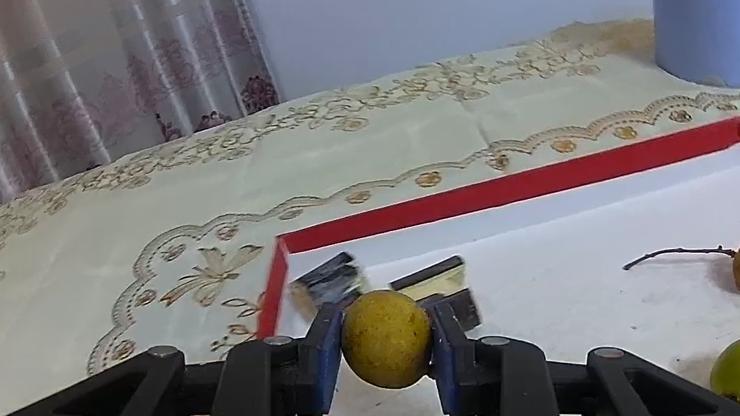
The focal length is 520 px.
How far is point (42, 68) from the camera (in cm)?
78.6
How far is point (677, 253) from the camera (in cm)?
24.7
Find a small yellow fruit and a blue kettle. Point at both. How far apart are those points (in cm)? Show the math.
Small yellow fruit: at (387, 332), depth: about 12.8 cm
Blue kettle: at (729, 1), depth: about 36.1 cm
Difference in the image plane: about 35.9 cm
Depth difference = 36.1 - 12.8 = 23.3 cm
Total distance = sqrt(difference in the image plane^2 + depth difference^2) = sqrt(35.9^2 + 23.3^2) = 42.8 cm
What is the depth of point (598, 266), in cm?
25.6
